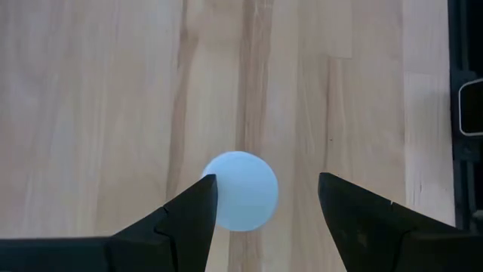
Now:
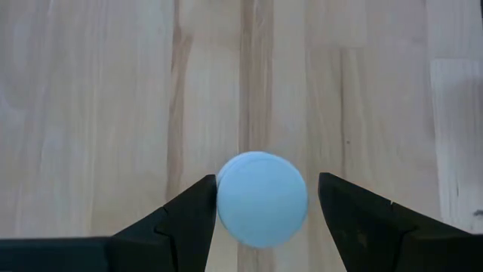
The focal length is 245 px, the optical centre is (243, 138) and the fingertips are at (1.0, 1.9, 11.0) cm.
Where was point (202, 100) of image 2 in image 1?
[204, 98]
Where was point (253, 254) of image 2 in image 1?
[243, 238]
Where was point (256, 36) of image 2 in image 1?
[256, 41]
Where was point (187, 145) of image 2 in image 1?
[188, 138]
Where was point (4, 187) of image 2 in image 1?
[12, 175]
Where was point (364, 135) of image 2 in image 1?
[345, 135]
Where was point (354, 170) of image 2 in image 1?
[335, 165]
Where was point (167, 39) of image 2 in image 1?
[174, 39]
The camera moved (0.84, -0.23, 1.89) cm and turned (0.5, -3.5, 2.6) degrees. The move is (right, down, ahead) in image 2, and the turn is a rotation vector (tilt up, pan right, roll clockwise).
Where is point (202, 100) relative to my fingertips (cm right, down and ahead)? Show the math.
Same point in image 1: (204, 98)
Lens distortion: small
With the camera's turn undone = (204, 98) rotated by (-0.5, 3.5, -2.6) degrees = (218, 102)
Disparity in x = 218 - 202 = 16 px
Pixels from centre = 218 - 243 = -25 px
Depth = (focal length * move right - pixels from centre * move ahead) / disparity = (245 * 0.84 - (-25) * 1.89) / 16 = (205.8 - (-47.25)) / 16 = 253.05 / 16 = 15.8 cm
Right of the camera = (x - centre x) * depth / focal length = (202 - 243) * 15.8 / 245 = -2.6 cm
Down from the camera = (y - centre y) * depth / focal length = (100 - 138) * 15.8 / 245 = -2.5 cm
From the fingertips = (right, down, depth) - fingertips = (-2.6, -2.5, 15.8) - (1.0, 1.9, 11.0) = (-3.6, -4.4, 4.8) cm
Between the fingers? no
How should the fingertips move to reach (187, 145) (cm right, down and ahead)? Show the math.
Same point in image 1: (188, 138)
Lens distortion: small
With the camera's turn undone = (188, 138) rotated by (-0.5, 3.5, -2.6) degrees = (204, 142)
Disparity in x = 204 - 187 = 17 px
Pixels from centre = 204 - 243 = -39 px
Depth = (focal length * move right - pixels from centre * move ahead) / disparity = (245 * 0.84 - (-39) * 1.89) / 17 = (205.8 - (-73.71)) / 17 = 279.51 / 17 = 16.4 cm
Right of the camera = (x - centre x) * depth / focal length = (187 - 243) * 16.4 / 245 = -3.7 cm
Down from the camera = (y - centre y) * depth / focal length = (145 - 138) * 16.4 / 245 = 0.5 cm
From the fingertips = (right, down, depth) - fingertips = (-3.7, 0.5, 16.4) - (1.0, 1.9, 11.0) = (-4.7, -1.4, 5.4) cm
Between the fingers? no
